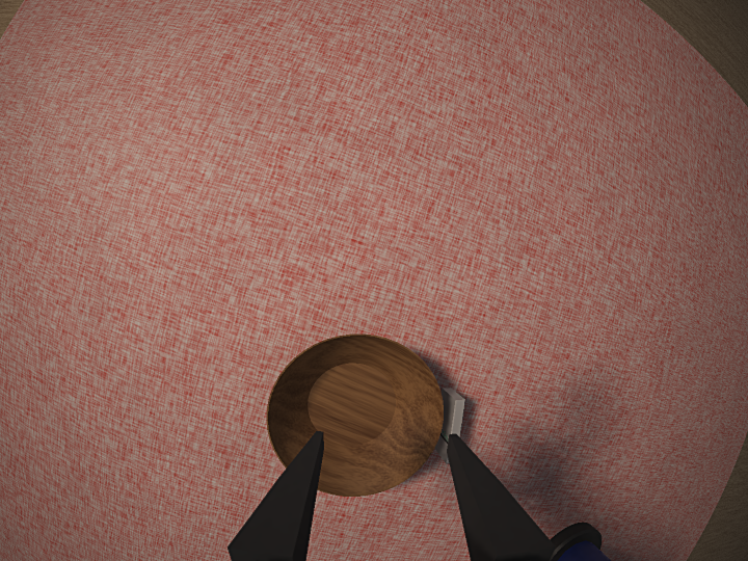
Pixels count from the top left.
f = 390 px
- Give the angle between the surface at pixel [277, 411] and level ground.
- 54°.
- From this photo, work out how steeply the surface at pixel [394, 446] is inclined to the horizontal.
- 49°.
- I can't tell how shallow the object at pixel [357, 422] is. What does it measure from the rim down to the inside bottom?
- 4cm.
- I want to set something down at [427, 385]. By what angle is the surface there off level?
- 55°.
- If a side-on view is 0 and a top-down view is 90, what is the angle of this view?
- 81°.
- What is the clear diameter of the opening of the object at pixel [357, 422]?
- 13cm.
